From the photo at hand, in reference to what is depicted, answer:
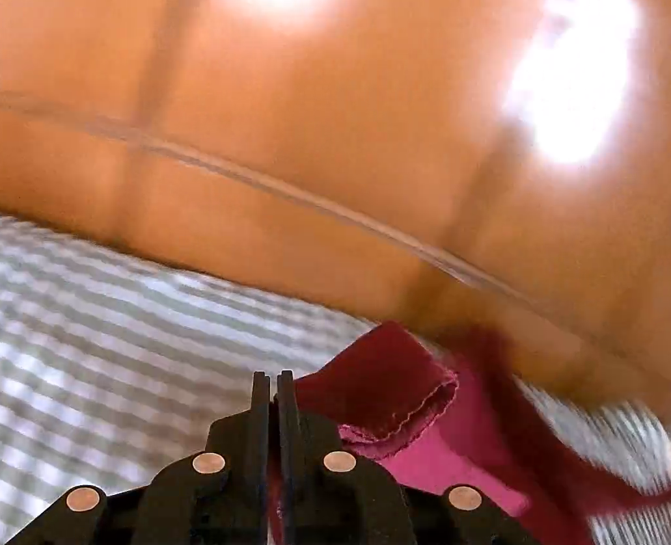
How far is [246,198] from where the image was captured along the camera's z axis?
1.385ft

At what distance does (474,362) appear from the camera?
474 millimetres

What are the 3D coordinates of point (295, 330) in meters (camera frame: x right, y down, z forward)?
(-0.044, 0.065, 0.444)

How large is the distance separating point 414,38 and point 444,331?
366 millimetres

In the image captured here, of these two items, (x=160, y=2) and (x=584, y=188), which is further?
(x=584, y=188)

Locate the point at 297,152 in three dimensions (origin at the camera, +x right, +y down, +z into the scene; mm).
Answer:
(-37, -122, 396)

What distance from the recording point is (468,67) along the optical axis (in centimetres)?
35.7

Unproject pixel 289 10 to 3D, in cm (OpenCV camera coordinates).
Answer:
(-3.3, -24.6, 31.8)

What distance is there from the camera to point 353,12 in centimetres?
32.2

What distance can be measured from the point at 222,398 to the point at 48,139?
0.35 meters

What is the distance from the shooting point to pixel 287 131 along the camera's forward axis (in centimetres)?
38.4

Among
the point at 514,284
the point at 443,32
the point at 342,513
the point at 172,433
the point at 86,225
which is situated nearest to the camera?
the point at 342,513

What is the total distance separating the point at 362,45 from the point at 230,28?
0.414ft

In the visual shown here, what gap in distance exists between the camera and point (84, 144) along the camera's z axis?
36.5 centimetres

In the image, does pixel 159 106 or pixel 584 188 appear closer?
pixel 159 106

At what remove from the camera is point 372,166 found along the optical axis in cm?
40.8

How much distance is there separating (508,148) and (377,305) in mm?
249

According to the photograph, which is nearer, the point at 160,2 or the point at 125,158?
the point at 160,2

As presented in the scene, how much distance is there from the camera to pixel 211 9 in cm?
31.0

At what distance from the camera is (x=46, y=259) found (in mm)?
340

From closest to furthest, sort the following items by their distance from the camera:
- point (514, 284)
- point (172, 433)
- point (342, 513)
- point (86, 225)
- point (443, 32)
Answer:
point (342, 513) → point (172, 433) → point (443, 32) → point (86, 225) → point (514, 284)

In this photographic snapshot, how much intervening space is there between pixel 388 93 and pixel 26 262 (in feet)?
1.33

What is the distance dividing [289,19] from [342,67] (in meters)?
0.07
